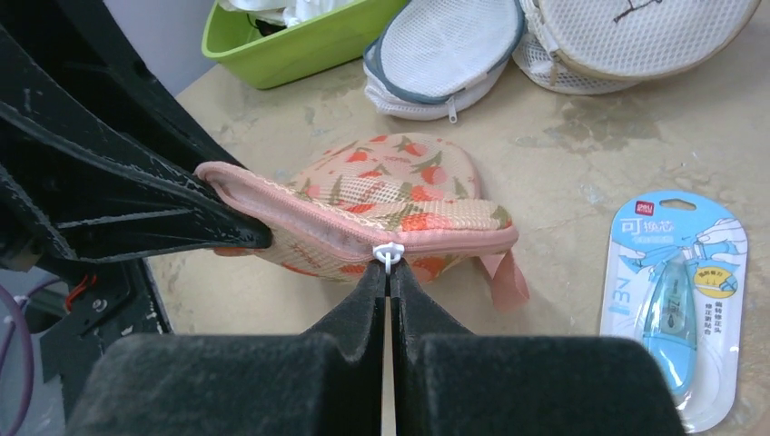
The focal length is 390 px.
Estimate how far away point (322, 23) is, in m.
0.455
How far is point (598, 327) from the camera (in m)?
0.261
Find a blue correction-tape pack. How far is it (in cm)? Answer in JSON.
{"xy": [675, 281], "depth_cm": 25.2}
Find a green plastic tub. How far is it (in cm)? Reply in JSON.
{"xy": [273, 59], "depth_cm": 49.7}
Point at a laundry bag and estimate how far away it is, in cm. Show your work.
Location: (439, 52)
Opposite edges: (365, 61), (507, 61)
Span in the image = 507 - 365 = 142 px
True span: about 15.4 cm
Distance = focal length * true span / span in the image = 390 * 15.4 / 142 = 42.3 cm
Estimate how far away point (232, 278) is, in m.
0.393
